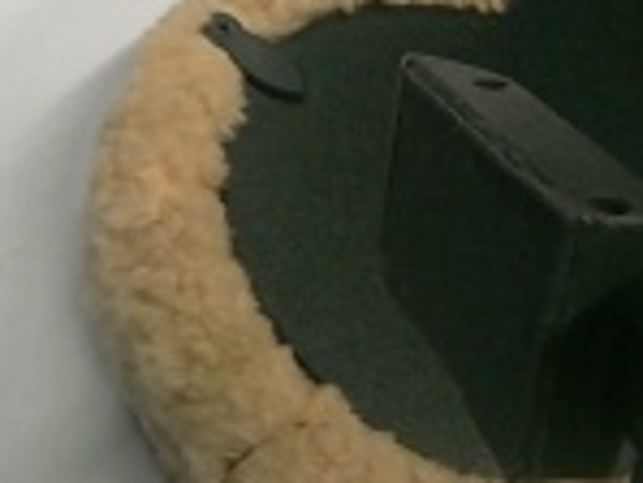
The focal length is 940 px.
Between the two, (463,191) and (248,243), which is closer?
(463,191)

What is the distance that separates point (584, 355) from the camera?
0.284 feet

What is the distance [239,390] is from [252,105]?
5.2 centimetres

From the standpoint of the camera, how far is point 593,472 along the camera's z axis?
0.297ft

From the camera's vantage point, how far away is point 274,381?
0.139 meters

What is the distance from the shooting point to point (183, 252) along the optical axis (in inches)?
5.65

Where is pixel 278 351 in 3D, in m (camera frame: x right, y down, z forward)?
(-0.007, 0.016, 0.142)

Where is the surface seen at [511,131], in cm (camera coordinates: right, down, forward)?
(1.8, -1.1, 9.6)

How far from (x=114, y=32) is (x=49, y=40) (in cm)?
1.4

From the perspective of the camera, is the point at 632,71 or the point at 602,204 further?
the point at 632,71

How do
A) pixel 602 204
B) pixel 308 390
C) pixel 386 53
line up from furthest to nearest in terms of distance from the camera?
pixel 386 53 → pixel 308 390 → pixel 602 204

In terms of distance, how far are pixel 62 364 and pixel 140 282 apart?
2.7 centimetres

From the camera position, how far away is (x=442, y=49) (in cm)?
18.5

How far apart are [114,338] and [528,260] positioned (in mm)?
76

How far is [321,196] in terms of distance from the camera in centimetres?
16.0

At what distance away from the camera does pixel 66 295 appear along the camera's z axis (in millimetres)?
162

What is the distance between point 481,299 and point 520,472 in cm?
1.6

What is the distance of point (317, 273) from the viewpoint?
0.501ft

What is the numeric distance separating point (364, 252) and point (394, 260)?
48 mm

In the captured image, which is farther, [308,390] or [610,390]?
[308,390]

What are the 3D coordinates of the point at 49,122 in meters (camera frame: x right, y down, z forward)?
(-0.053, -0.023, 0.177)

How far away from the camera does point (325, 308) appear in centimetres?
15.0

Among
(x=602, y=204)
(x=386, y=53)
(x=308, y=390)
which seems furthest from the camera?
(x=386, y=53)
